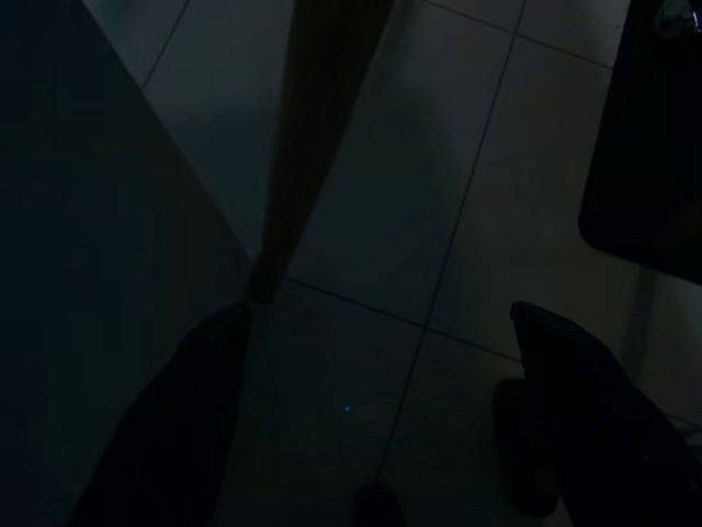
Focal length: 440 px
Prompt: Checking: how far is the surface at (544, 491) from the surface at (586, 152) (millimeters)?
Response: ~548 mm

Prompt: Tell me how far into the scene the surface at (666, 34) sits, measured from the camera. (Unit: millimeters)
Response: Looks like 799 mm.

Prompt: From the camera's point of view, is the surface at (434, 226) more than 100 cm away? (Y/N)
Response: N

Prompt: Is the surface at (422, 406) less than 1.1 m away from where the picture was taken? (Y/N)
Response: Y

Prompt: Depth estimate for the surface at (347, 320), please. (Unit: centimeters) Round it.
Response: 66 cm or so.

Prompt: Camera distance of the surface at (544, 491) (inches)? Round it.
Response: It's 23 in away.

